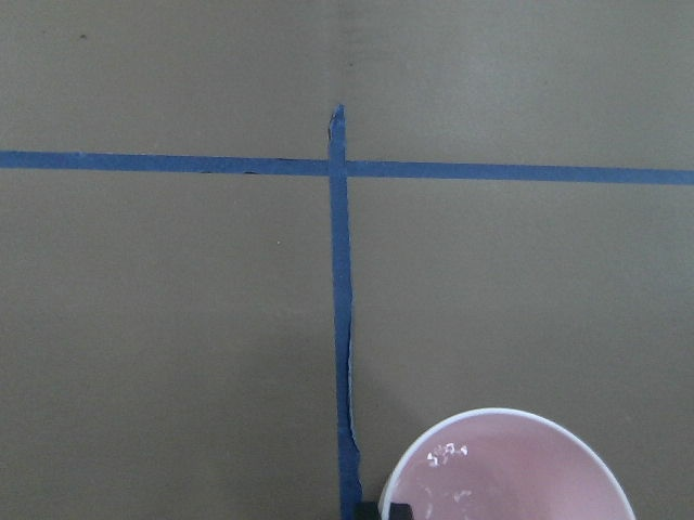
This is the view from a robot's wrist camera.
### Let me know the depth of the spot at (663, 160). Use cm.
about 30.8 centimeters

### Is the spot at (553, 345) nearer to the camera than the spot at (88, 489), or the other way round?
the spot at (88, 489)

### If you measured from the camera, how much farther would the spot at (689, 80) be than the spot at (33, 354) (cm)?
about 10.1 centimeters

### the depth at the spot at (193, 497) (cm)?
about 22.0 centimeters

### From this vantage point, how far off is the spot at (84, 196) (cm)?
about 25.7 centimeters

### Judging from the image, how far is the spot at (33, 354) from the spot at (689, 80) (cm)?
about 41.7 centimeters

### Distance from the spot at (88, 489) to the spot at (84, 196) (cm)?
about 13.9 centimeters

